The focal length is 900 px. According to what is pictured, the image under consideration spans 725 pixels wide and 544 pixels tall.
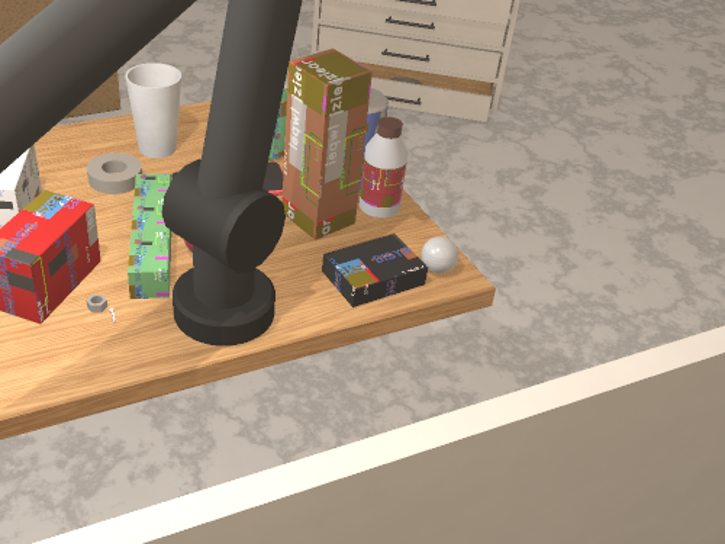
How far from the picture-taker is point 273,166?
120.3 cm

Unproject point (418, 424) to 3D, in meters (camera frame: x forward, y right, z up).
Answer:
(0.514, 0.032, -0.087)

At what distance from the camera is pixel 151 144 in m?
1.192

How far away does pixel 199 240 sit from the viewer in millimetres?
867

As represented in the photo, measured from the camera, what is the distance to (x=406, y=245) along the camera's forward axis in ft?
3.471

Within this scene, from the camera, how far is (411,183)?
265.7 cm

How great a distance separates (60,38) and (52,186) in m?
0.554

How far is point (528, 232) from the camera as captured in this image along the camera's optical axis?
98.97 inches

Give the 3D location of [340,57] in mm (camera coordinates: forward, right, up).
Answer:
(1024, -26, 241)

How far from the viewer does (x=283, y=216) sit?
89.7 centimetres

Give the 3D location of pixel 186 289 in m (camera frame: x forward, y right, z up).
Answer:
(0.947, -0.187, -0.018)

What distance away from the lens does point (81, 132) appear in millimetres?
1242

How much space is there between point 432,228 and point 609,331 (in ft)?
3.966

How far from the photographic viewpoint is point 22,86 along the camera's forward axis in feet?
1.967
